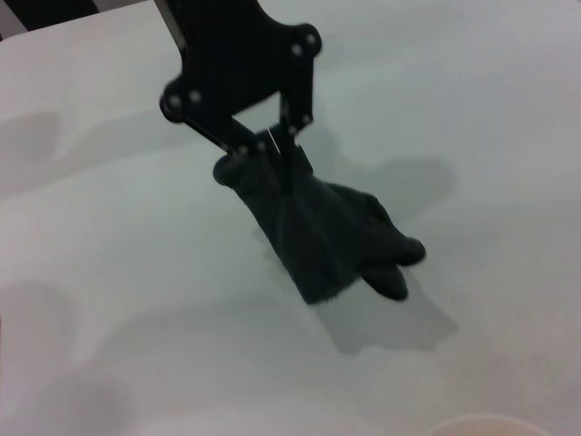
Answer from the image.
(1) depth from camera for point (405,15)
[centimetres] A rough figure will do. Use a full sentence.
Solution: Point (405,15) sits 59 centimetres from the camera.
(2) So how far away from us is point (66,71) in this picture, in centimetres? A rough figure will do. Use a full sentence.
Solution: Point (66,71) has a depth from the camera of 59 centimetres.
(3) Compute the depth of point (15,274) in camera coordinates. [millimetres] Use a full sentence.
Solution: The distance from the camera to point (15,274) is 414 millimetres.
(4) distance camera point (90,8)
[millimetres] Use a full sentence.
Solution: Measured from the camera, point (90,8) is 1319 millimetres away.
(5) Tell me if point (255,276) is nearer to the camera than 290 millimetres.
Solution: Nope
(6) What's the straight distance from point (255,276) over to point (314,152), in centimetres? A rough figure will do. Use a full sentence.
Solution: From point (255,276) to point (314,152) it is 13 centimetres.
